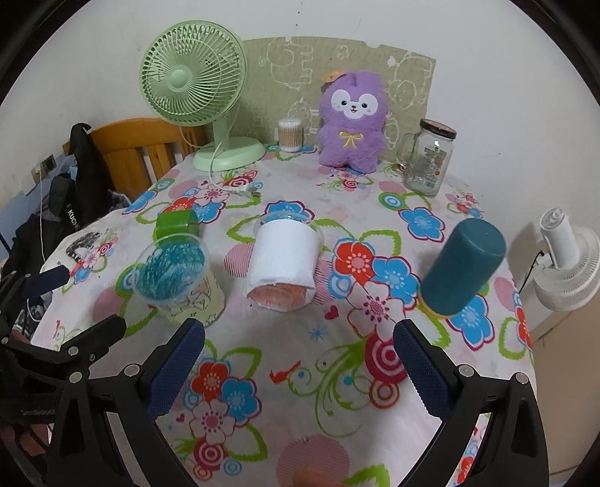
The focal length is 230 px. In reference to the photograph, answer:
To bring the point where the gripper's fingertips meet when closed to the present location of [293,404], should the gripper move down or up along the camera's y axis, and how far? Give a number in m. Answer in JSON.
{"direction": "down", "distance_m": 0.088}

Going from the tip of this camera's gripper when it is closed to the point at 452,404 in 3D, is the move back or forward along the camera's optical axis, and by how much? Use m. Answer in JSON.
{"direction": "back", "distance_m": 0.077}

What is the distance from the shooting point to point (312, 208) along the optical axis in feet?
1.128

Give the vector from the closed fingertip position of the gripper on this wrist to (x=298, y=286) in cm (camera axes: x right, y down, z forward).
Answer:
(-0.1, -1.1, 6.3)

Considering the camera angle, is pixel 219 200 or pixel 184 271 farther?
pixel 219 200

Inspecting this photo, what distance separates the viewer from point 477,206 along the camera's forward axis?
0.384m

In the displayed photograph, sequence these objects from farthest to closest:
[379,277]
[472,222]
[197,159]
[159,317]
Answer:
1. [197,159]
2. [379,277]
3. [159,317]
4. [472,222]

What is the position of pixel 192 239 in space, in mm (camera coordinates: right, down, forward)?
(-98, -15, 197)

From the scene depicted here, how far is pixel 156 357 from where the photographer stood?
7.1cm

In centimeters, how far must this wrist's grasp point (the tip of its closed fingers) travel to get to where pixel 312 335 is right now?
9.0

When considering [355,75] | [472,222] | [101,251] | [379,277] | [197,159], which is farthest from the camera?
[197,159]

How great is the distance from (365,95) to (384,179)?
0.176 meters

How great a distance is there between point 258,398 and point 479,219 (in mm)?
257

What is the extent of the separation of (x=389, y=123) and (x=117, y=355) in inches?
24.63

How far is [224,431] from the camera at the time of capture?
0.143 meters

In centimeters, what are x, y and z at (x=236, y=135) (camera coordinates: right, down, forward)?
(-16.7, -32.3, 54.3)

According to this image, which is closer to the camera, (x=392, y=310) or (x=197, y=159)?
(x=392, y=310)

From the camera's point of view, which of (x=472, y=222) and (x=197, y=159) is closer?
(x=472, y=222)

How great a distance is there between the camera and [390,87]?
368 millimetres

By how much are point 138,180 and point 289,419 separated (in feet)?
2.976

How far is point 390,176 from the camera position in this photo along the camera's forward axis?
43.4 centimetres

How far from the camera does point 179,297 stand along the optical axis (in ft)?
0.512

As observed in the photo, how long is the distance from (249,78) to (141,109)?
394 mm

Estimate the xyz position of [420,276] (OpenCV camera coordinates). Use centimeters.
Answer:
(15.0, 2.5, 25.7)

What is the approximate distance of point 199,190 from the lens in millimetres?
386

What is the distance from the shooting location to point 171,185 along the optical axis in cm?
40.4

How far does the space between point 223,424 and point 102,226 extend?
2.120 ft
